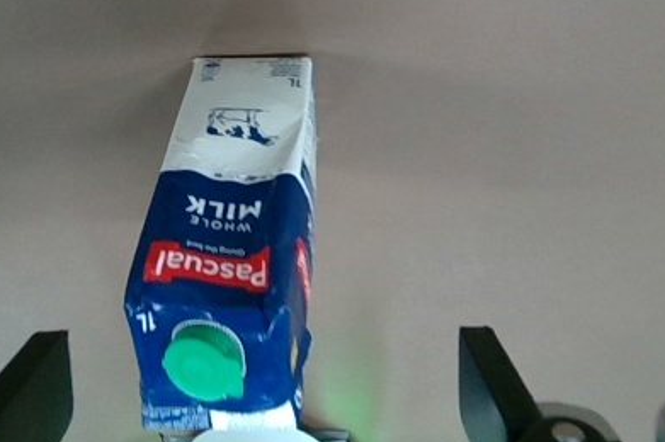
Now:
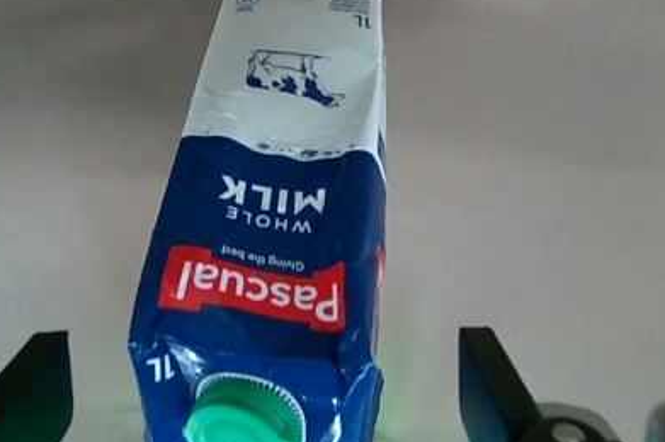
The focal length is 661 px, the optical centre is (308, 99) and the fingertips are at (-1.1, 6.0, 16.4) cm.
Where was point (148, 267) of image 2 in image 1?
[137, 257]
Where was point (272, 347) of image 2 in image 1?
[220, 301]
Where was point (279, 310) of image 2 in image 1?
[226, 280]
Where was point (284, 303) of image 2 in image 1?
[229, 275]
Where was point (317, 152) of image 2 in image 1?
[256, 177]
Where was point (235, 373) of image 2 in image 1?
[196, 320]
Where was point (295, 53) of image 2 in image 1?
[242, 109]
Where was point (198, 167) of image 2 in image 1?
[171, 191]
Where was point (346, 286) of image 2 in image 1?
[271, 262]
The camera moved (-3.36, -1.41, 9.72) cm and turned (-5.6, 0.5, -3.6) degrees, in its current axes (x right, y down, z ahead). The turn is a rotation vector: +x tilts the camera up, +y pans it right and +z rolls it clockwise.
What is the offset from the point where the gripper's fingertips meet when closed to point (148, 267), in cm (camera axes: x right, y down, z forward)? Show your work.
Same point in image 1: (137, 257)
Lens distortion: small
With the camera's turn undone = (137, 257) rotated by (5.6, -0.5, 3.6) degrees = (126, 179)
Shift in y = 179 - 267 = -88 px
Pixels from centre = 179 - 99 = 80 px
Depth = (focal length * move down - pixels from centre * move ahead) / shift = (661 * (-1.41) - 80 * 9.72) / (-88) = (-932.01 - 777.6) / (-88) = -1709.61 / (-88) = 19.4 cm
Right of the camera = (x - centre x) * depth / focal length = (148 - 308) * 19.4 / 661 = -4.7 cm
Down from the camera = (y - centre y) * depth / focal length = (267 - 99) * 19.4 / 661 = 4.9 cm
Offset = (right, down, depth) - fingertips = (-4.7, 4.9, 19.4) - (-1.1, 6.0, 16.4) = (-3.6, -1.1, 3.0) cm
Would closing now pinch that exact spot? no
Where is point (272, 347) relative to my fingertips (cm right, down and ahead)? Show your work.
Same point in image 1: (220, 301)
Lens distortion: small
With the camera's turn undone = (220, 301) rotated by (5.6, -0.5, 3.6) degrees = (206, 227)
Shift in y = 227 - 347 = -120 px
Pixels from centre = 227 - 99 = 128 px
Depth = (focal length * move down - pixels from centre * move ahead) / shift = (661 * (-1.41) - 128 * 9.72) / (-120) = (-932.01 - 1244.16) / (-120) = -2176.17 / (-120) = 18.1 cm
Right of the camera = (x - centre x) * depth / focal length = (272 - 308) * 18.1 / 661 = -1.0 cm
Down from the camera = (y - centre y) * depth / focal length = (347 - 99) * 18.1 / 661 = 6.8 cm
Offset = (right, down, depth) - fingertips = (-1.0, 6.8, 18.1) - (-1.1, 6.0, 16.4) = (0.1, 0.8, 1.7) cm
Would closing now pinch that exact spot? no
